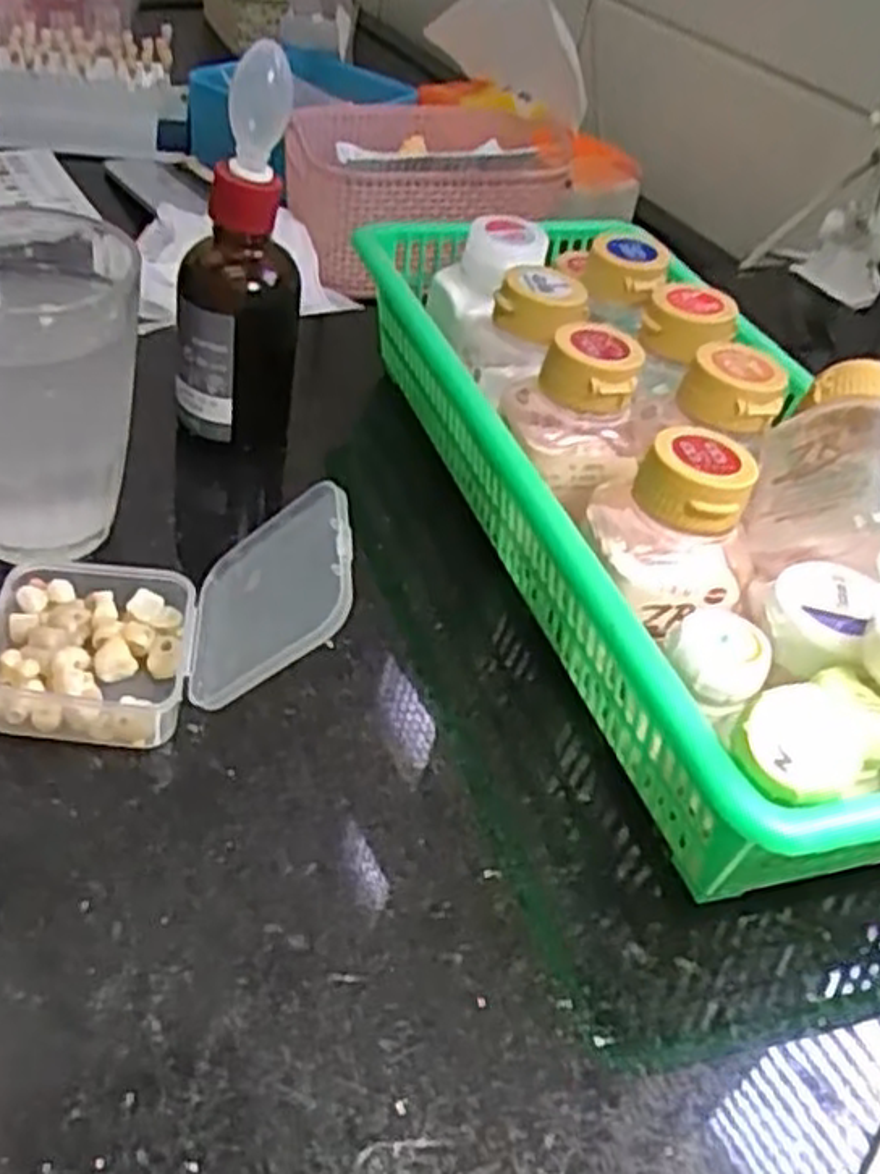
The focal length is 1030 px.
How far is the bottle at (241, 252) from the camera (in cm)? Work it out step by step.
Edges: (256, 41), (246, 446)
Physical size ≈ 13.9 cm
Size in the image = √((256 - 246)² + (446 - 41)²) = 405 px
Depth = focal length × physical size / size in the image = 1030 × 13.9 / 405 = 35.4 cm
